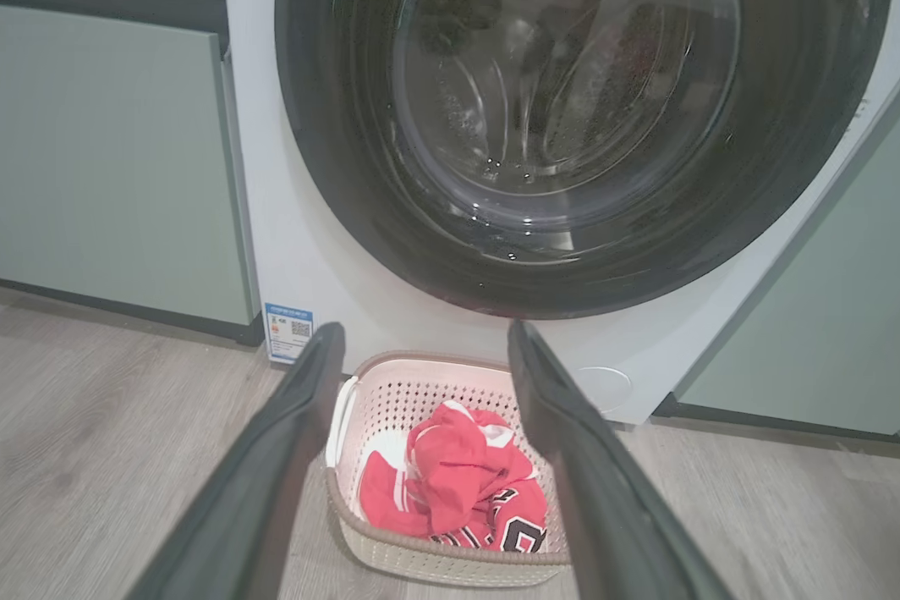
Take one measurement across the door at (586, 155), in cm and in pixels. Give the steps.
Real span ≈ 48.1 cm
Opposite edges: (302, 155), (827, 155)
Span in the image = 827 - 302 = 525 px
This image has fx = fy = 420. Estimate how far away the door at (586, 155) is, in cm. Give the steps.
Distance = focal length · real span / span in the image = 420 · 48.1 / 525 = 38.5 cm
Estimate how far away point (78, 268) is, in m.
0.582
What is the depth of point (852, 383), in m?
0.597
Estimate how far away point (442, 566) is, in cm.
41.1
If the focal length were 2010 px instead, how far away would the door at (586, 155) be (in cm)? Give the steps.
Distance = focal length · real span / span in the image = 2010 · 48.1 / 525 = 184.2 cm
